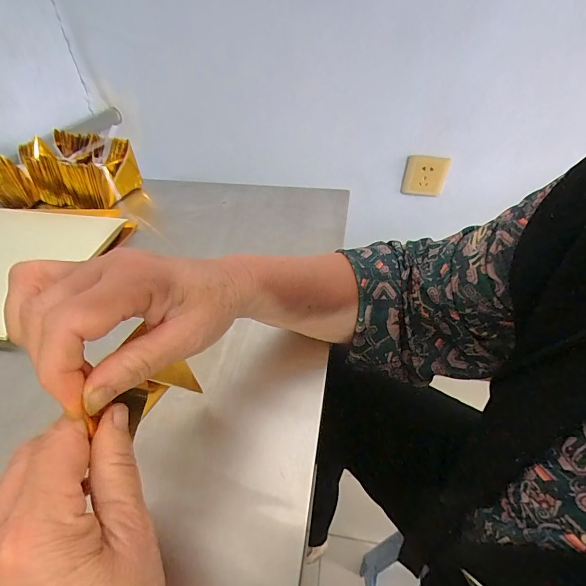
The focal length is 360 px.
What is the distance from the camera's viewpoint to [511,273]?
26.7cm

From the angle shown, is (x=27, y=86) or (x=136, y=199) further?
(x=27, y=86)

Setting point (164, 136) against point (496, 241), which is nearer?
point (496, 241)

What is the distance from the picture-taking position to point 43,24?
2.110 feet

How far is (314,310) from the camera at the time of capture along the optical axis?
29.3 cm

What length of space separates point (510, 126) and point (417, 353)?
616 mm

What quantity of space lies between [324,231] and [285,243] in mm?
58

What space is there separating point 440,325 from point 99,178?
0.478 meters

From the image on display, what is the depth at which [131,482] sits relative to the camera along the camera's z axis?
16.9 centimetres

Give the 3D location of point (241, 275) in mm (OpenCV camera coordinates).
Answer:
(-35, -12, 241)

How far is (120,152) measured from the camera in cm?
54.2

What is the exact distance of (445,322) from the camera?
1.041 feet

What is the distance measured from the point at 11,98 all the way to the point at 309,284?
2.481 feet

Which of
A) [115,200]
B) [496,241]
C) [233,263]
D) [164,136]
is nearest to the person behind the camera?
[233,263]

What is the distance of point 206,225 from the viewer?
19.70 inches

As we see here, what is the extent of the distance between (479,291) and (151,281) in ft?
0.789

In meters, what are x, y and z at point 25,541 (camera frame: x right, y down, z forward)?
(-0.097, 0.090, 0.129)

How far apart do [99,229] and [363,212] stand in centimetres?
55.2

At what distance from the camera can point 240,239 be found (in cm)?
47.4

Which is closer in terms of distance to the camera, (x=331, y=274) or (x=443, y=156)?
(x=331, y=274)

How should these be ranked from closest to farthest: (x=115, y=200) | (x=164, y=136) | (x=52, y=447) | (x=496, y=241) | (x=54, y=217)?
(x=52, y=447) → (x=496, y=241) → (x=54, y=217) → (x=115, y=200) → (x=164, y=136)

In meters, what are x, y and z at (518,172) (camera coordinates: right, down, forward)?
(0.488, -0.261, 0.772)

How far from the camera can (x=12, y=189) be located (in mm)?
526
